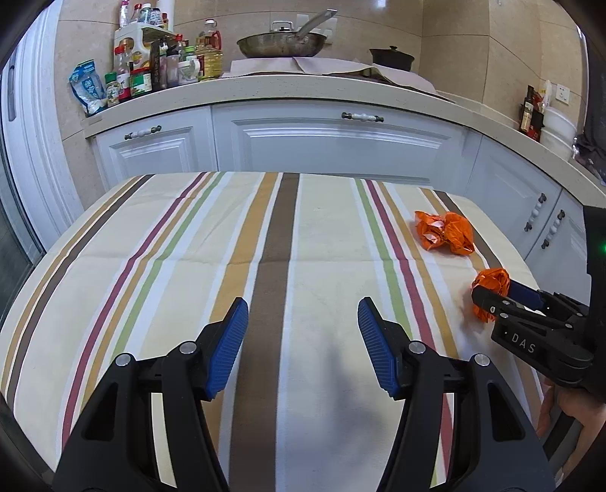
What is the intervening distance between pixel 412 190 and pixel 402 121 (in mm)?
324

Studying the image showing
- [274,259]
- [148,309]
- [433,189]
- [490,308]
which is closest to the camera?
[490,308]

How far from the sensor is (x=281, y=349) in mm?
163

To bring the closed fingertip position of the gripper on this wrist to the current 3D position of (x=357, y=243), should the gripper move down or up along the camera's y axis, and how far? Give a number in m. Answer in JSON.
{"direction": "up", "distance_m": 0.036}

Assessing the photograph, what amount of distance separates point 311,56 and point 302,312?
80.6cm

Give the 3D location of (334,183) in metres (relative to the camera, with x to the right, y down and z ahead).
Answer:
(0.050, -0.101, 0.376)

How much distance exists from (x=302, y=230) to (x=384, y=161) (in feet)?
1.620

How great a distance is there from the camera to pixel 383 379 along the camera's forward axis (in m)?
0.073

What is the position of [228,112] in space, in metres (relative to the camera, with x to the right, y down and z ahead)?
(-0.188, -0.332, 0.497)

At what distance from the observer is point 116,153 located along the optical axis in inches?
18.79

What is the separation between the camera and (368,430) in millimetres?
115

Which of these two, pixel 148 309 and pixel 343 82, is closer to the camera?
pixel 148 309

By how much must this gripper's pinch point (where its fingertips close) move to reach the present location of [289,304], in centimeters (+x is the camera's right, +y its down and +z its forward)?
(-1.2, 1.6, 6.5)

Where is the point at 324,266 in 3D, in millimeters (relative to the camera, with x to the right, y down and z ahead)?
(20, 21, 232)

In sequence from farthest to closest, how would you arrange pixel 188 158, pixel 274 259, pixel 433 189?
pixel 433 189, pixel 188 158, pixel 274 259

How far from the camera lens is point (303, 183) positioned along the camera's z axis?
1.227 feet

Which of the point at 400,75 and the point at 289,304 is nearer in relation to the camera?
the point at 289,304

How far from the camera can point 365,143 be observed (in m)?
0.597

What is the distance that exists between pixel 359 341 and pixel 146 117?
2.205 ft

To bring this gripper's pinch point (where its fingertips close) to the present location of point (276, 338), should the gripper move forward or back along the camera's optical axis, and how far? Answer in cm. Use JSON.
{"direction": "forward", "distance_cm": 3.9}

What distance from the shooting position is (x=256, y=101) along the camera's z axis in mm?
490

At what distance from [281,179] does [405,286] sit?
265 mm

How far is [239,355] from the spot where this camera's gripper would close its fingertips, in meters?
0.073

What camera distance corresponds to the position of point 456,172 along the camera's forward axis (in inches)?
26.83

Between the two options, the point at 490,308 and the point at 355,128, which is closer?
the point at 490,308

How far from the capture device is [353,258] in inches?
9.49

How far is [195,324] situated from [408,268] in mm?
214
